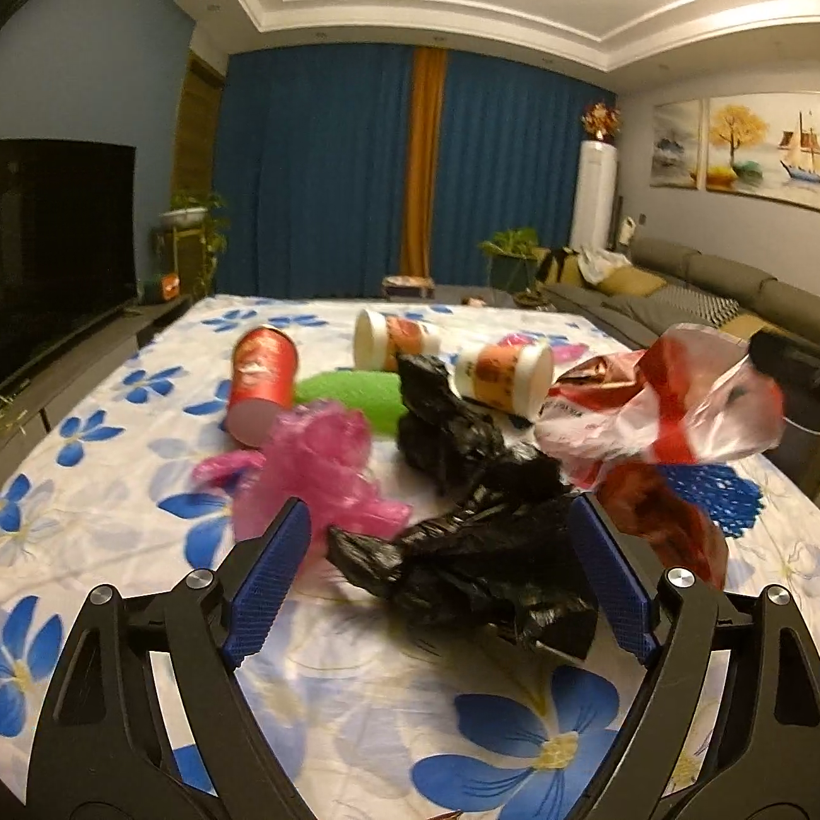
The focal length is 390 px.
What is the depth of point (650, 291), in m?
2.182
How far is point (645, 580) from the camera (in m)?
0.071
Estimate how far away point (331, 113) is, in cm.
251.5
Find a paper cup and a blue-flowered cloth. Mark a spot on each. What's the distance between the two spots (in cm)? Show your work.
Paper cup: pixel (380, 337), depth ≈ 37.8 cm
Blue-flowered cloth: pixel (383, 718), depth ≈ 12.1 cm
Offset in the image plane ≈ 20.2 cm
Depth offset = 37.8 - 12.1 = 25.7 cm
Total distance = √(offset in the image plane² + depth offset²) = √(20.2² + 25.7²) = 32.7 cm
